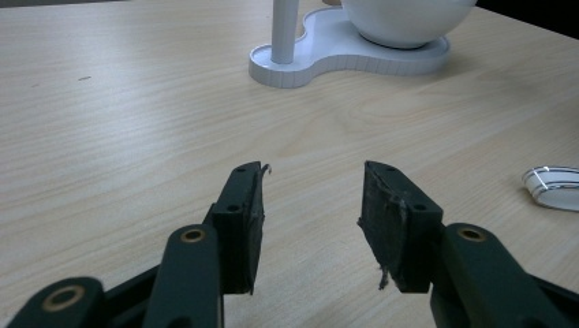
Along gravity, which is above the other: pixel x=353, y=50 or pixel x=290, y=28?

Pixel x=290, y=28.

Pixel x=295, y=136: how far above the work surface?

0 mm.

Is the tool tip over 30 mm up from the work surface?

Yes.

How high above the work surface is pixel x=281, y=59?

17 mm.

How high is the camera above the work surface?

125 mm.

